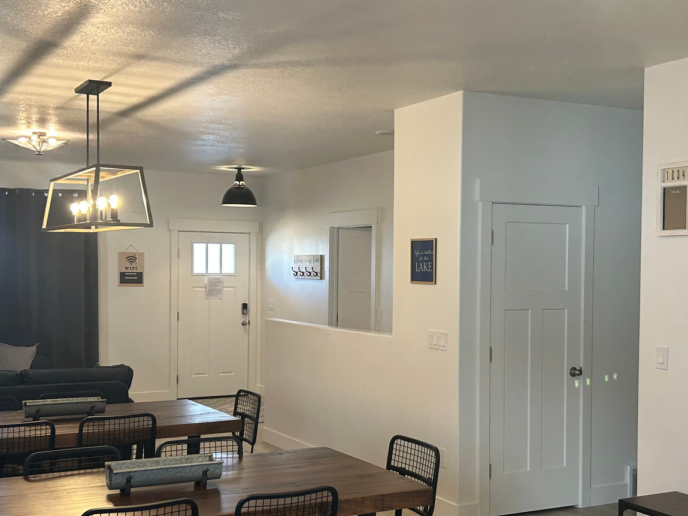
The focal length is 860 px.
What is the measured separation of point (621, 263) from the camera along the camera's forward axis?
5.73 meters

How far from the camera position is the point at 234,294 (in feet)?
33.5

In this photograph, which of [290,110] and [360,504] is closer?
[360,504]

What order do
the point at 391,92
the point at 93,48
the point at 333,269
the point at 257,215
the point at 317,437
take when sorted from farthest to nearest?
the point at 257,215 → the point at 333,269 → the point at 317,437 → the point at 391,92 → the point at 93,48

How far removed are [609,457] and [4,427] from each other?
382 centimetres

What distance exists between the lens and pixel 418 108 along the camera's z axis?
557 centimetres

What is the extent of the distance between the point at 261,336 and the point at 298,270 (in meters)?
1.28

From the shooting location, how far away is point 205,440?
169 inches

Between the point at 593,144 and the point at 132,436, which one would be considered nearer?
the point at 132,436

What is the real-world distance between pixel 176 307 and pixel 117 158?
6.89ft

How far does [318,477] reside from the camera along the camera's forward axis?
3498 millimetres

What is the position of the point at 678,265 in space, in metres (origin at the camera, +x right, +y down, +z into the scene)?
(1.67, 0.04, 4.31)

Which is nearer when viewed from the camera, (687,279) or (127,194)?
(687,279)

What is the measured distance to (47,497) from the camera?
309 cm

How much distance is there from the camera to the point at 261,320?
1042cm

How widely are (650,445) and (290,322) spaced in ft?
11.5

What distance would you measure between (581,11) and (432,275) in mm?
2207

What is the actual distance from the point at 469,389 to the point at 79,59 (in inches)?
113

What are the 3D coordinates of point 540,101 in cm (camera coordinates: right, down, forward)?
(123, -98, 542)

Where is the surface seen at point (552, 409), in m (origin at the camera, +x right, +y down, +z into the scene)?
(1.34, 0.97, 5.49)

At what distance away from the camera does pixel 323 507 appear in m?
3.03

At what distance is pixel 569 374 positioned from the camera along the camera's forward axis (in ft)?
18.2

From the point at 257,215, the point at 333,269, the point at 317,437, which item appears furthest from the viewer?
the point at 257,215
